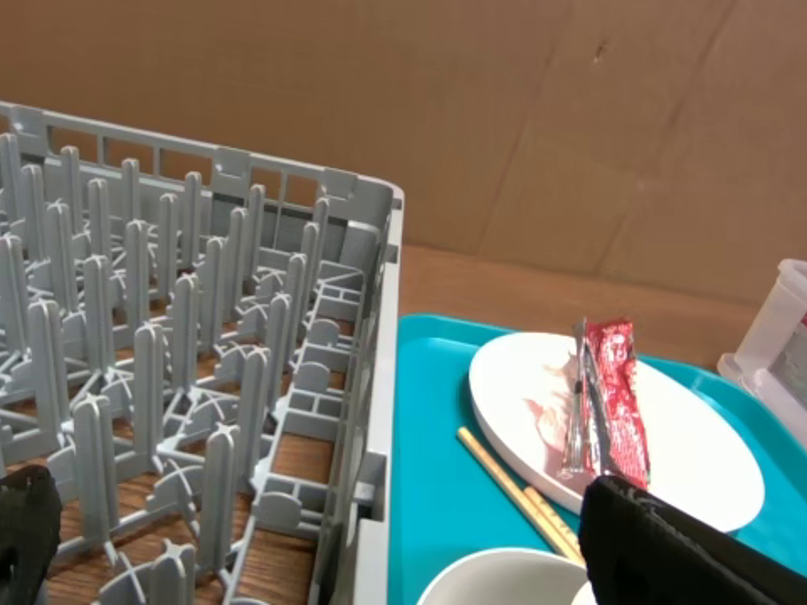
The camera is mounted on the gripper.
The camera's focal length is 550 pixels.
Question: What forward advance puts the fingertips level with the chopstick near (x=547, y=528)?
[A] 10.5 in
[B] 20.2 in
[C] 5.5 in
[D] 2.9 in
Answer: [C]

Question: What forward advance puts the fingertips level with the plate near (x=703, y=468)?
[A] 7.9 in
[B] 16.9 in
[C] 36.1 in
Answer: [A]

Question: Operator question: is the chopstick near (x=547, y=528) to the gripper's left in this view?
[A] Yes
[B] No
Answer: [B]

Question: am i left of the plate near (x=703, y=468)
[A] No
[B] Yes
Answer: [B]

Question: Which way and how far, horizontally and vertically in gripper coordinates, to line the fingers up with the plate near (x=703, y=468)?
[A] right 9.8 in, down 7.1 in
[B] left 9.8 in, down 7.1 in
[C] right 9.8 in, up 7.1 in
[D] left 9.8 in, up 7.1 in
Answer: [A]

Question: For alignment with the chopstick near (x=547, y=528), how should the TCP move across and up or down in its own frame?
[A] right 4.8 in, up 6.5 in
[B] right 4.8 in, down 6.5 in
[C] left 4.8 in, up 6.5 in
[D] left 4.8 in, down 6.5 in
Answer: [B]

